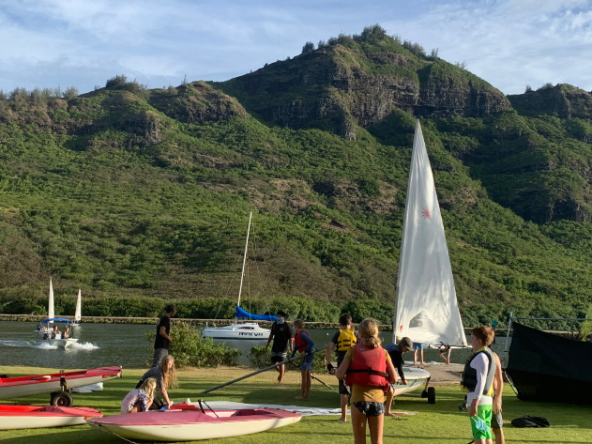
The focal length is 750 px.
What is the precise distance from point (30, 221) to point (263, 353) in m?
56.1

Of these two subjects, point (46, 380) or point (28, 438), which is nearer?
point (28, 438)

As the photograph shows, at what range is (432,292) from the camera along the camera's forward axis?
59.6ft

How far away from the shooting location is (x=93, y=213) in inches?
3079

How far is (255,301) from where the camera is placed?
197 ft

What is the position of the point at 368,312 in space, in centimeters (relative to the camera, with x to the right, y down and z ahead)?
(561, 698, 5884)

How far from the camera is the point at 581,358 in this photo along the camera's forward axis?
1443cm

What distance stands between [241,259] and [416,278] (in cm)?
4817

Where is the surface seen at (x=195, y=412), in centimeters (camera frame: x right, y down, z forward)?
(-127, 242, 968)

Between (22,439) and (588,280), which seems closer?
(22,439)

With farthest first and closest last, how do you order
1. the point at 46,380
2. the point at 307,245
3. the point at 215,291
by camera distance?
the point at 307,245
the point at 215,291
the point at 46,380

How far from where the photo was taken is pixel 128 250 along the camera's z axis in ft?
233

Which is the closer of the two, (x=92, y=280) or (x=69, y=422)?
(x=69, y=422)

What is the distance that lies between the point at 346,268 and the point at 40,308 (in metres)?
26.7

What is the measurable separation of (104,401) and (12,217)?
212 feet

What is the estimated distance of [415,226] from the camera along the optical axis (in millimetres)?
18351

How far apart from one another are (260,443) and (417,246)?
9810 mm

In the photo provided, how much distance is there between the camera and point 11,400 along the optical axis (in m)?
13.2

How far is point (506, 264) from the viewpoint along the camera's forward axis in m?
74.4

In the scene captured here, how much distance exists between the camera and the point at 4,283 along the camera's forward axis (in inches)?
2518

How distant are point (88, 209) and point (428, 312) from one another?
6593 cm

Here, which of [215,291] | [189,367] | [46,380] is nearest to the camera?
[46,380]

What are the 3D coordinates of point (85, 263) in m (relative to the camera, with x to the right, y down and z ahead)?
(-19.05, 3.73, 68.68)
